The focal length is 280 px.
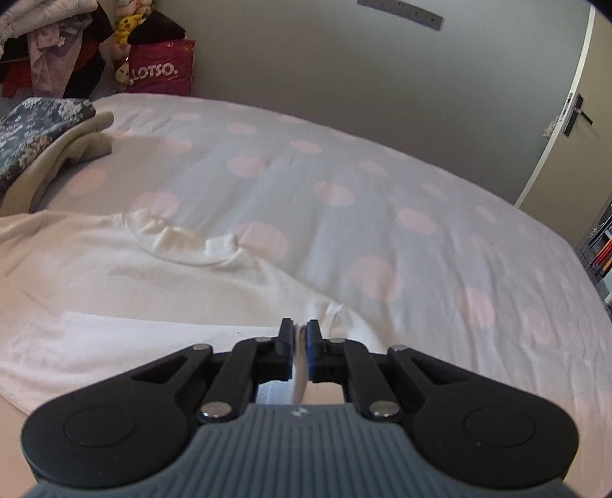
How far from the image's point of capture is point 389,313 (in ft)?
0.923

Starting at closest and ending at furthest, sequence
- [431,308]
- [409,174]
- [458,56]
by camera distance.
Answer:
[431,308] < [409,174] < [458,56]

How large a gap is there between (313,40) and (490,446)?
1.521 meters

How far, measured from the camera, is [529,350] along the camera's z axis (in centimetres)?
28.7

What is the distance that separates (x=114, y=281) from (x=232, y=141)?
0.326 metres

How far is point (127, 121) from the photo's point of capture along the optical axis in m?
0.435

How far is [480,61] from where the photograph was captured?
932mm

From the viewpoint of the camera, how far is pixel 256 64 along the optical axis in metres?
1.219

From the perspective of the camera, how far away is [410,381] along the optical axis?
0.223 ft

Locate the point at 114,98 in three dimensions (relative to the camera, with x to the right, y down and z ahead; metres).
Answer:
(-0.471, -0.398, 0.521)

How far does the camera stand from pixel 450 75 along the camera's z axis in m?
1.035

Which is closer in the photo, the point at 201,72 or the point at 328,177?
the point at 328,177

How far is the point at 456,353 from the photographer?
0.262 m

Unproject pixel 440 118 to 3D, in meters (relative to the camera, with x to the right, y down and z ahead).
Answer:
(0.698, -0.694, 1.189)

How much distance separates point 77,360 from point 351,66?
1464mm

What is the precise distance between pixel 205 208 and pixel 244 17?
4.545 feet

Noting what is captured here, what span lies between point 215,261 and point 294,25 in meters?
1.385

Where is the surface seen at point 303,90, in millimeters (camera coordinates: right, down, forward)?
(12, -844, 1272)

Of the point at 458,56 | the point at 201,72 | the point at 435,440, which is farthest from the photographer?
the point at 201,72

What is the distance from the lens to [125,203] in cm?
29.1

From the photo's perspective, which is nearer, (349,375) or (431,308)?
(349,375)

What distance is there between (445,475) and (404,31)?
151.4 cm

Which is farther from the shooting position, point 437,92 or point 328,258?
point 437,92
